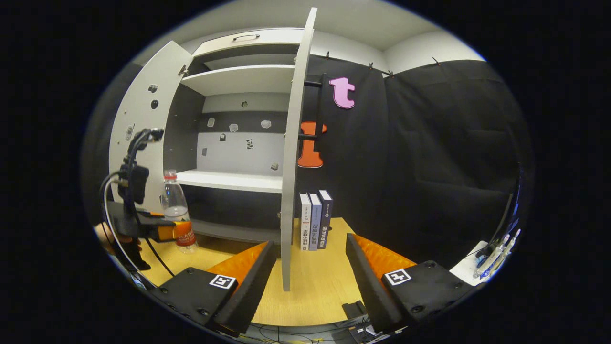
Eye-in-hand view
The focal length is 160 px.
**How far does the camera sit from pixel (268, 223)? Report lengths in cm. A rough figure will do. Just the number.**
58

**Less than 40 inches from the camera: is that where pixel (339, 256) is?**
Yes.

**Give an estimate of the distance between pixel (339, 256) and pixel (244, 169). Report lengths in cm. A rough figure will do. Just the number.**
66

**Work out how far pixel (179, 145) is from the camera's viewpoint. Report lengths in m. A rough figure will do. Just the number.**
0.47

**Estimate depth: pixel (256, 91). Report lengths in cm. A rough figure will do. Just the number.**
65

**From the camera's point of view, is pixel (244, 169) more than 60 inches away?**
No.

